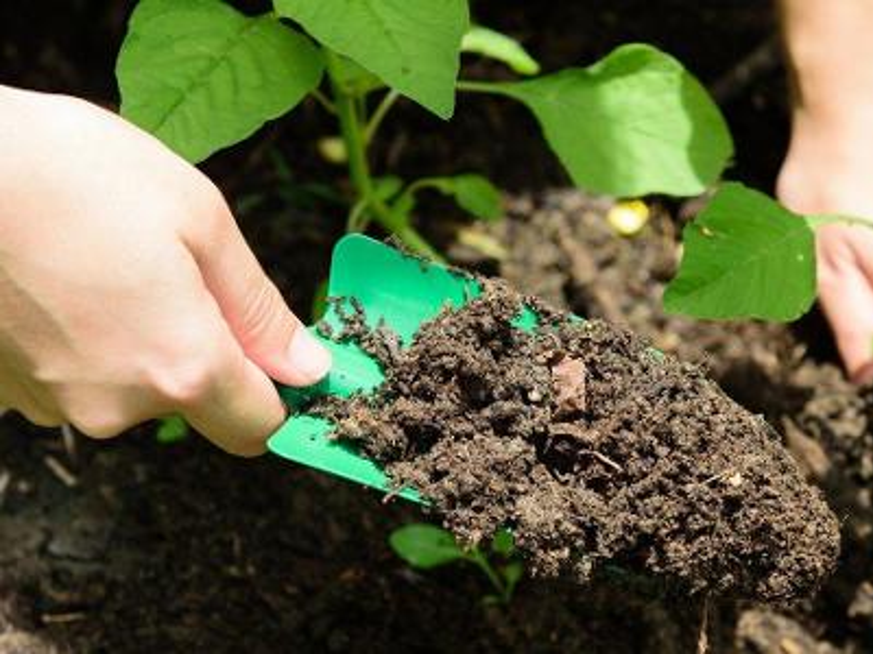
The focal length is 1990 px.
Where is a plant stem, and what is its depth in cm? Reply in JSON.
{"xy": [365, 171], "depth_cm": 69.8}
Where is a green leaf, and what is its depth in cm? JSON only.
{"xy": [629, 125], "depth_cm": 68.3}
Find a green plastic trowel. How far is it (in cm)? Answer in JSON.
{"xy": [356, 369], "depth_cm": 58.8}
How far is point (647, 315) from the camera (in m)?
0.73
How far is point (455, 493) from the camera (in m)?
0.56
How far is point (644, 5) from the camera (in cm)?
81.7
